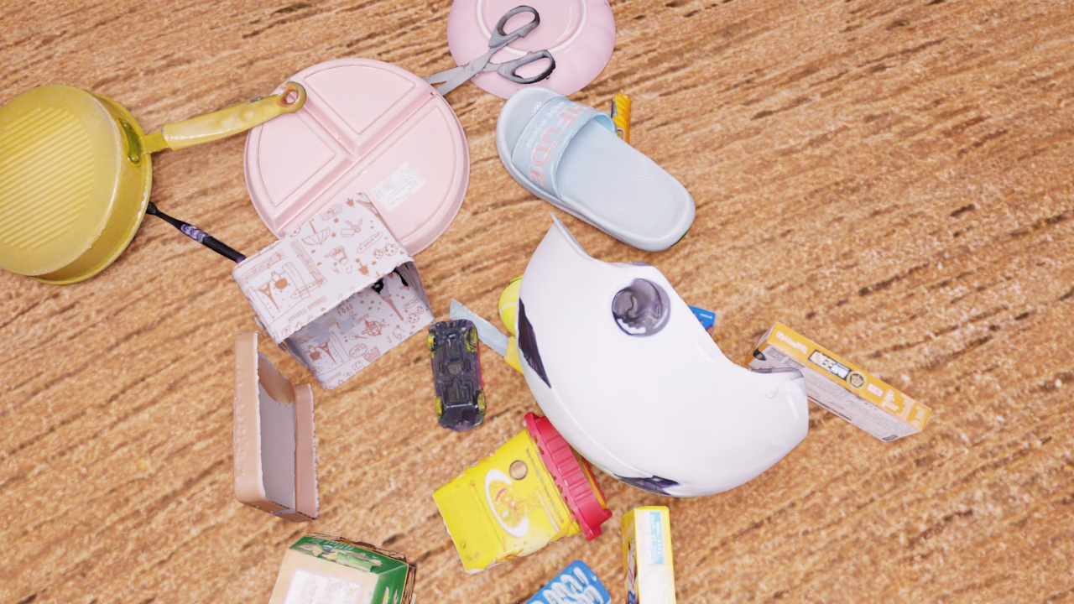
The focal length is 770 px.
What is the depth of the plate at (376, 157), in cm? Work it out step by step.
Edge pixels: (244, 157), (468, 157)
True span ~ 23.0 cm
Apparent span = 468 - 244 = 224 px
Depth = focal length * true span / apparent span = 770 * 23.0 / 224 = 79.1 cm
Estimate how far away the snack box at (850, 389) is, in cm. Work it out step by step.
Edge pixels: (758, 341), (919, 431)
True span ~ 17.1 cm
Apparent span = sqrt((919 - 758)**2 + (431 - 341)**2) = 184 px
Depth = focal length * true span / apparent span = 770 * 17.1 / 184 = 71.6 cm
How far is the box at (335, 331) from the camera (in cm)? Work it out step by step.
Edge pixels: (391, 233), (235, 495)
True span ~ 26.3 cm
Apparent span = sqrt((391 - 235)**2 + (495 - 233)**2) = 305 px
Depth = focal length * true span / apparent span = 770 * 26.3 / 305 = 66.4 cm
